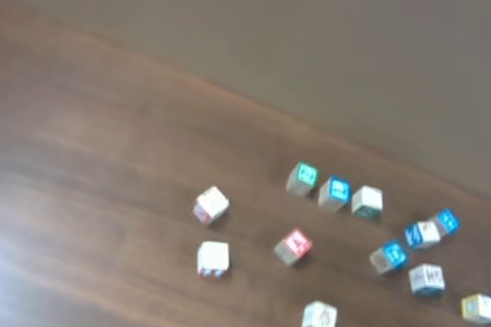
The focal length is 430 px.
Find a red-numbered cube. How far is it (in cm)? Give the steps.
Pixel: (291, 249)
Endpoints: (281, 259), (304, 236)
Size in pixels = √((304 − 281)² + (259 − 236)²) = 33 px
True size ≈ 4.2 cm
Depth = focal length × true size ÷ size in pixels = 430 × 4.2 ÷ 33 = 54.7 cm
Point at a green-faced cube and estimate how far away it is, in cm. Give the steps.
Pixel: (303, 177)
Endpoints: (296, 193), (310, 165)
Size in pixels = √((310 − 296)² + (193 − 165)²) = 31 px
True size ≈ 4.3 cm
Depth = focal length × true size ÷ size in pixels = 430 × 4.3 ÷ 31 = 59.6 cm
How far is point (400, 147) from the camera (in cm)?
66.1
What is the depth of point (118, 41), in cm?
63.2
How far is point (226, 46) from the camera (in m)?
0.588
